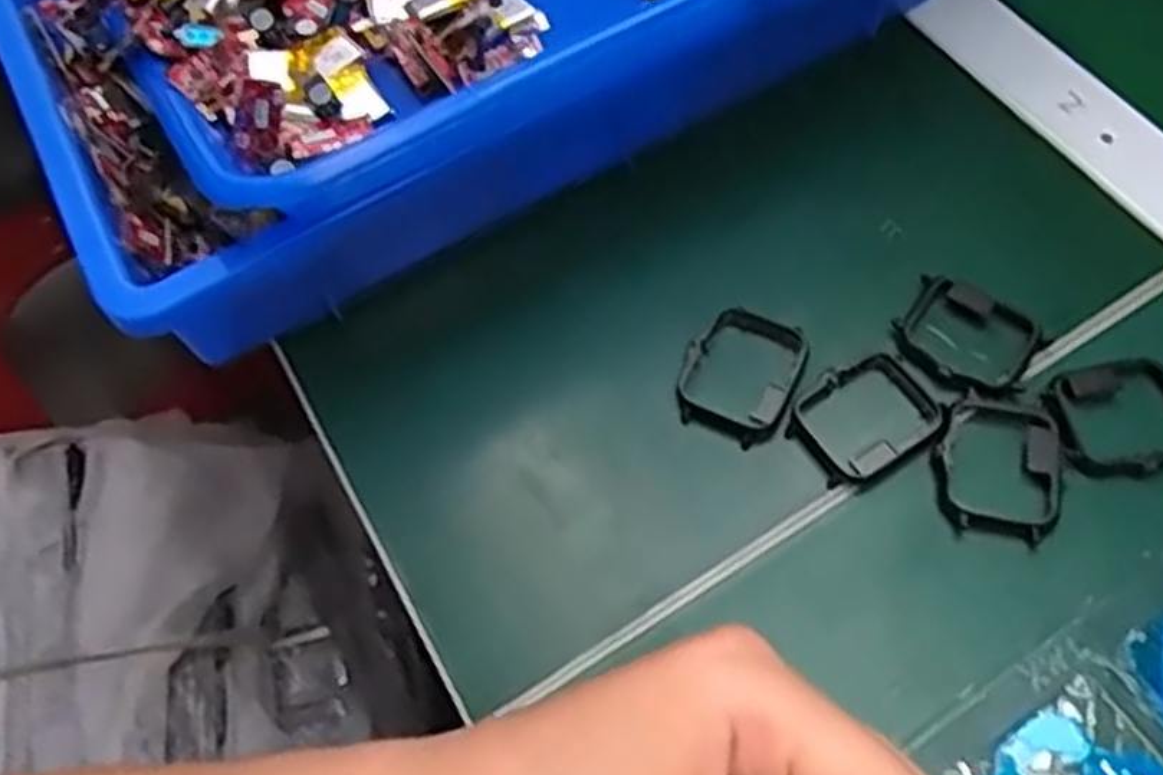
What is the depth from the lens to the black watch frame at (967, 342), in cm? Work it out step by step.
Opposite edges: (909, 306), (1022, 374)
True size across the line of sight ≈ 4.5 cm
Size in pixels = √((1022 − 909)² + (374 − 306)²) = 132 px
Focal length ≈ 1100 px
Depth = focal length × true size / size in pixels = 1100 × 4.5 / 132 = 37.5 cm
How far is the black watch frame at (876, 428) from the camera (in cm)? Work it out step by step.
Opposite edges: (814, 459), (915, 379)
True size across the line of sight ≈ 4.2 cm
Size in pixels = √((915 − 814)² + (459 − 379)²) = 129 px
Depth = focal length × true size / size in pixels = 1100 × 4.2 / 129 = 35.8 cm
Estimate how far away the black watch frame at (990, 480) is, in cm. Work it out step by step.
Opposite edges: (999, 400), (1000, 534)
True size across the line of sight ≈ 4.3 cm
Size in pixels = √((1000 − 999)² + (534 − 400)²) = 134 px
Depth = focal length × true size / size in pixels = 1100 × 4.3 / 134 = 35.3 cm
